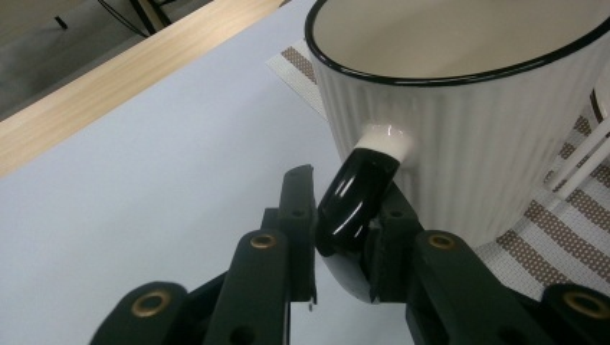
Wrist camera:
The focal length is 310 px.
Looking through the camera, the point at x=173, y=196 is about 0.204 metres away.
The estimated depth of the point at x=215, y=204 from the camera is 0.197 metres.
Seen from the camera, the point at x=148, y=17 lies at a depth of 1.007 metres.
Of the point at x=223, y=204 and the point at x=287, y=266, the shallower in depth is the point at x=287, y=266.
Measured from the camera, the point at x=328, y=252 is 0.078 metres away.
From where the picture was taken, the point at x=389, y=283 is about 0.077 metres away.
The Euclidean distance from the point at x=328, y=252 to the point at x=148, y=17 measures 1.183 metres.
